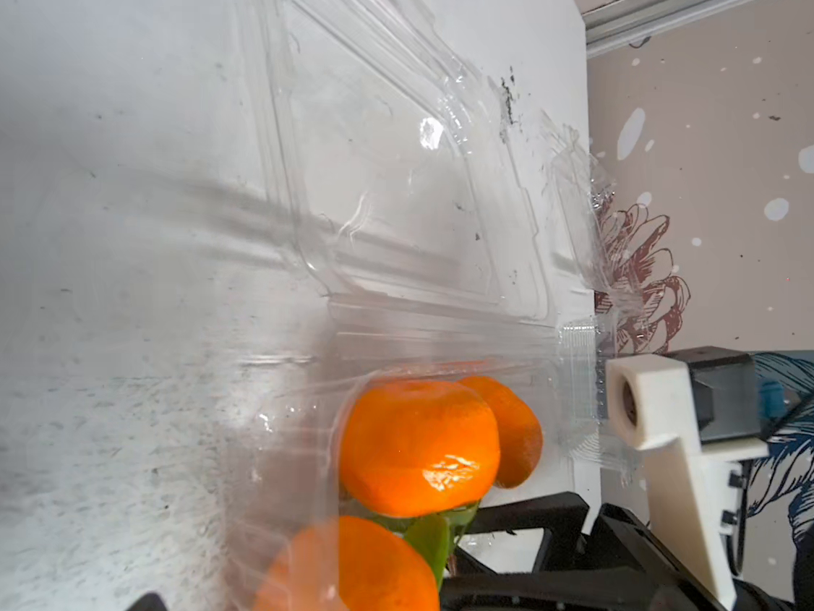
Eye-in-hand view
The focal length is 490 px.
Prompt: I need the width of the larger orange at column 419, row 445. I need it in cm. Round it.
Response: Approximately 6 cm.

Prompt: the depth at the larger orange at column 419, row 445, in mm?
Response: It's about 167 mm away.

